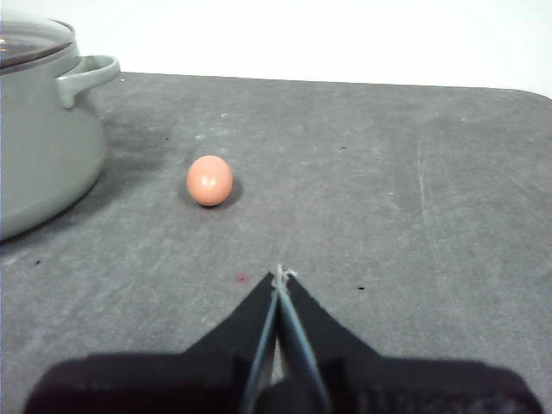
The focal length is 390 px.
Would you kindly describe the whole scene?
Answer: A brownish-orange egg rests on a grey, slightly marked surface, with part of a pale grey-green pot with a handle and a lid at the left edge. The dark fingers of a gripper come into view from the bottom. The background beyond the surface is plain white.
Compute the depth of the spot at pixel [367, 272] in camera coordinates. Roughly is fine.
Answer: The camera is separated from the spot at pixel [367, 272] by 12 inches.
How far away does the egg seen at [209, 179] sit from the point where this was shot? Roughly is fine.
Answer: Seen from the camera, the egg seen at [209, 179] lies at a depth of 14 inches.
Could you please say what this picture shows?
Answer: The picture shows a gripper's dark fingers facing a grey surface with a brown egg and part of a pale pot on it.
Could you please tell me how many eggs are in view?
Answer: There is one egg in view.
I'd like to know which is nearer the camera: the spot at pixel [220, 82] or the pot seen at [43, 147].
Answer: Depth-wise, of the spot at pixel [220, 82] and the pot seen at [43, 147], the nearer is the pot seen at [43, 147].
